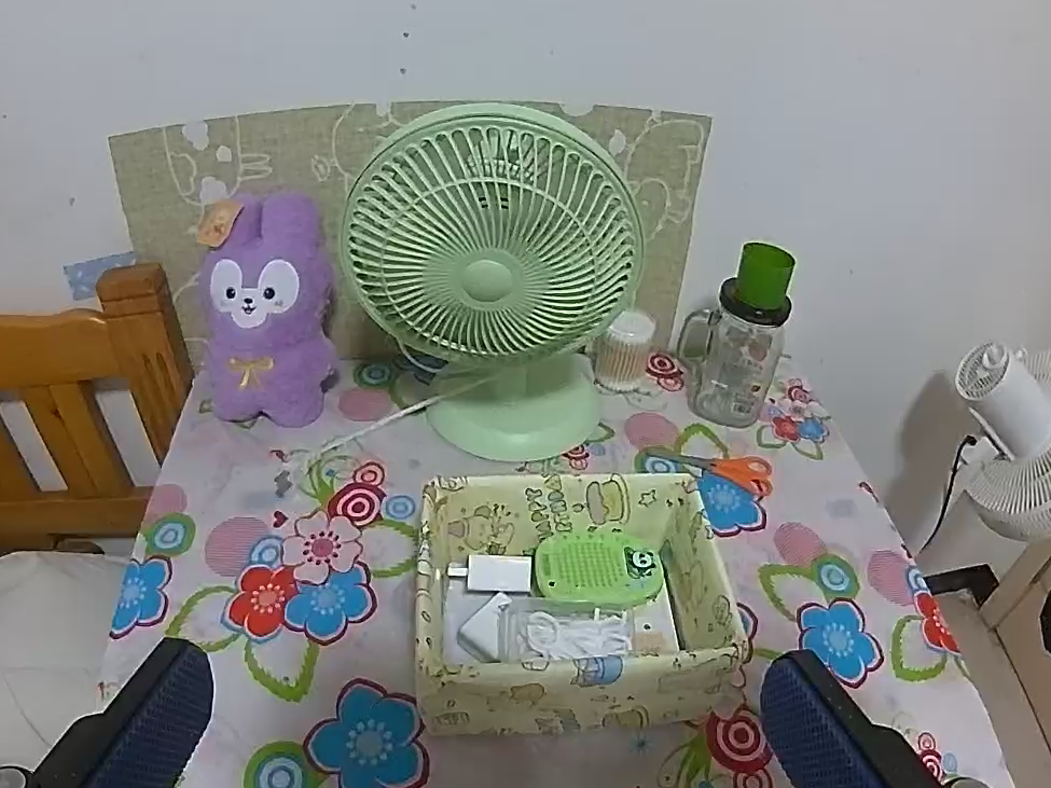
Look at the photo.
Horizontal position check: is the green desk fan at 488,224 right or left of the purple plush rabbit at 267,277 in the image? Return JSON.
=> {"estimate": "right"}
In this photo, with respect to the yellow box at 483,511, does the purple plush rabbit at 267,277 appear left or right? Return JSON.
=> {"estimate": "left"}
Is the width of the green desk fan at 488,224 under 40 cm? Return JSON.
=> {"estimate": true}
